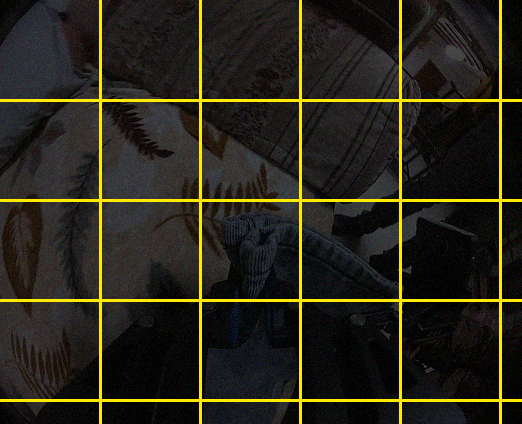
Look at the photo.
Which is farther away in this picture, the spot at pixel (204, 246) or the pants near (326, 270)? The spot at pixel (204, 246) is deeper.
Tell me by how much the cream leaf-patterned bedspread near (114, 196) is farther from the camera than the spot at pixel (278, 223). The cream leaf-patterned bedspread near (114, 196) is 10.7cm farther back.
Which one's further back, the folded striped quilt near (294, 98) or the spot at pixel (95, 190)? My answer is the folded striped quilt near (294, 98).
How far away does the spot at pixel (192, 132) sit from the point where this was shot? The spot at pixel (192, 132) sits about 31.1cm away.
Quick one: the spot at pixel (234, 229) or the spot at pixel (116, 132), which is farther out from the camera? It's the spot at pixel (116, 132).
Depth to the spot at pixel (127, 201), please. Around 23.0cm.
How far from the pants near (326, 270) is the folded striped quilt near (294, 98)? It's about 27.5cm.
